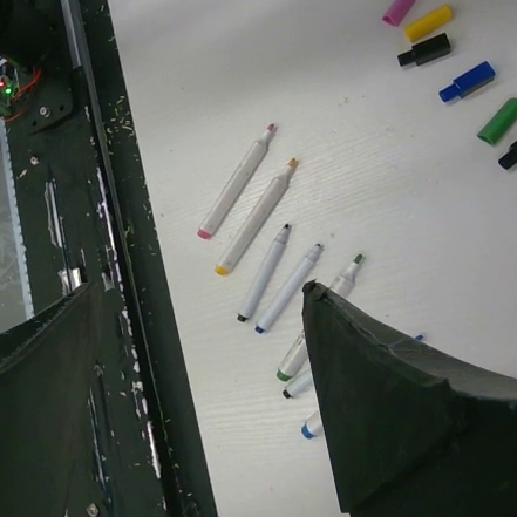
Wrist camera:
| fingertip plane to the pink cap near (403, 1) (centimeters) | 26.4 |
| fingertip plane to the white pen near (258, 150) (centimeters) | 21.0 |
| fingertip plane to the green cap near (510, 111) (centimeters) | 16.9 |
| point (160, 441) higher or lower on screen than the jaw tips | lower |
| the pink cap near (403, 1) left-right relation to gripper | right |
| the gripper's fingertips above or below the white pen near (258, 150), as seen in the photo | below |
